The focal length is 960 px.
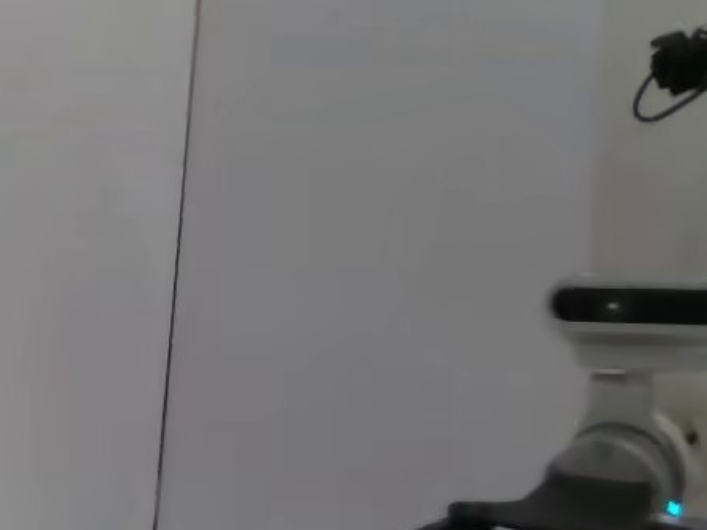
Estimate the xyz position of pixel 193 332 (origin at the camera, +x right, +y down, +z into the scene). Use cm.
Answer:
(-14.8, 6.2, 89.1)

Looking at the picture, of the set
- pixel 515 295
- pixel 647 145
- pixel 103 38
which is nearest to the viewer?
pixel 103 38

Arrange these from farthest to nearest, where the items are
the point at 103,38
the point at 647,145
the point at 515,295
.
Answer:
the point at 647,145 → the point at 515,295 → the point at 103,38

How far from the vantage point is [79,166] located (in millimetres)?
728

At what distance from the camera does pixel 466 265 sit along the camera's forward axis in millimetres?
862

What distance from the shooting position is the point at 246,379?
0.88 m

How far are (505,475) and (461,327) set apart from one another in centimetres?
13.4

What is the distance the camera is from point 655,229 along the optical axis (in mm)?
1656

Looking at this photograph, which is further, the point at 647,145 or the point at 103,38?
the point at 647,145

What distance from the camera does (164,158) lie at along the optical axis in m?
0.86

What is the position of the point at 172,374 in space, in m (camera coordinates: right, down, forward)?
(-0.166, 0.101, 0.890)

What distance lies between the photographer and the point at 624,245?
166.4 centimetres

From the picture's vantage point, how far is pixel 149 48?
32.31 inches

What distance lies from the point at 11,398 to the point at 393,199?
0.37 meters

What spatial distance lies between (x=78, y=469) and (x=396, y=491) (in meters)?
0.27

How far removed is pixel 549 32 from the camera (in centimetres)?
87.3

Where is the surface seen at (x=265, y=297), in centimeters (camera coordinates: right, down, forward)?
(-8.1, 3.0, 88.4)

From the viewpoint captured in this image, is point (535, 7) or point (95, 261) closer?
point (95, 261)

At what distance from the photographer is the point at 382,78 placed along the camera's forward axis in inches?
34.94

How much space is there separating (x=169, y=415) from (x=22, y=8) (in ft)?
1.30

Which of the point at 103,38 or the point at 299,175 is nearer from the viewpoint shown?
the point at 103,38

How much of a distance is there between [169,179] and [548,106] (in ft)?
1.15

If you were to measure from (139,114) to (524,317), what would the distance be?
1.238 feet
